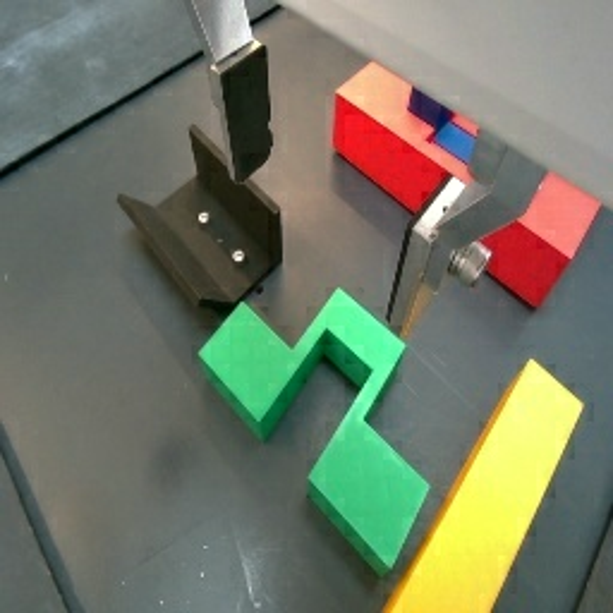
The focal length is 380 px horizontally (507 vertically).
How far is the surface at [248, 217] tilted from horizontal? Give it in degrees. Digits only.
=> 87
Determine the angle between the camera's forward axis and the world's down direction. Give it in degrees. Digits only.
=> 35
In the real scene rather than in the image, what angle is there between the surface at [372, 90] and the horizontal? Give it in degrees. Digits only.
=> 1
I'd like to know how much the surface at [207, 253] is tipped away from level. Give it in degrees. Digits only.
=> 1
